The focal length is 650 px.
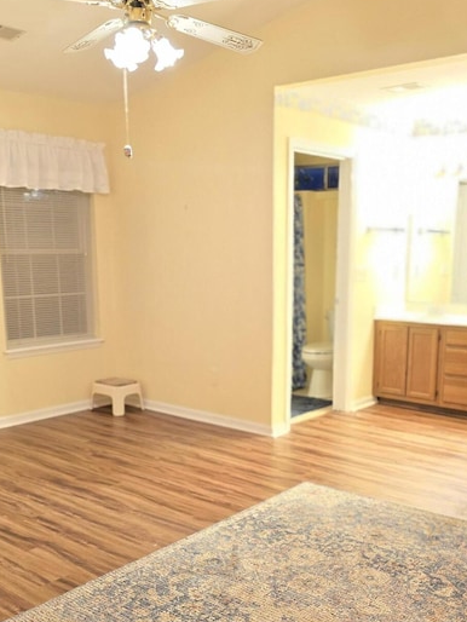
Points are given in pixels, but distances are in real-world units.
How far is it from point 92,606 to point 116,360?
12.0ft

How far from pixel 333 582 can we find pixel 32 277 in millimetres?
3809

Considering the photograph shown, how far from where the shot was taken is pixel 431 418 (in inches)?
219

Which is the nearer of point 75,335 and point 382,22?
point 382,22

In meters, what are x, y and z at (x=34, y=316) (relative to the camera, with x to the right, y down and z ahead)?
(-1.66, 0.06, 5.58)

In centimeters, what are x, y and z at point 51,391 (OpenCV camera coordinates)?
(-156, 70, 566)

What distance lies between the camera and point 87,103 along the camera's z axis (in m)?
5.75

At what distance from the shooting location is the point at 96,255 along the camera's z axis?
19.5 ft

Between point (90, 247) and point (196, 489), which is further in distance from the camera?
point (90, 247)

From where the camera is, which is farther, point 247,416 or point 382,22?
point 247,416

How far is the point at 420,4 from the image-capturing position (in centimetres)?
388

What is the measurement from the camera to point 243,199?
4988 millimetres

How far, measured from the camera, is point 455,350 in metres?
5.52

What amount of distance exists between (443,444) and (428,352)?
114 centimetres

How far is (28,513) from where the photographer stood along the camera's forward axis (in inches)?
140

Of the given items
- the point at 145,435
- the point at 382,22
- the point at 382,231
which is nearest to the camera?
the point at 382,22

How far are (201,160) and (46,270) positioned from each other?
162cm

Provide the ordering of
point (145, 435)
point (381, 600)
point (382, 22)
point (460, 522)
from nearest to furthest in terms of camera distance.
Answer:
point (381, 600), point (460, 522), point (382, 22), point (145, 435)

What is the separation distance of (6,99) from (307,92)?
90.6 inches

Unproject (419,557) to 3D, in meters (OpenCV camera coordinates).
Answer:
(0.87, 1.15, 2.93)

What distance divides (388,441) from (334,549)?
1960 mm

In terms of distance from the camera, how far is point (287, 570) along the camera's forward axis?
9.33ft

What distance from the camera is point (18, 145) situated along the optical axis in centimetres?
525
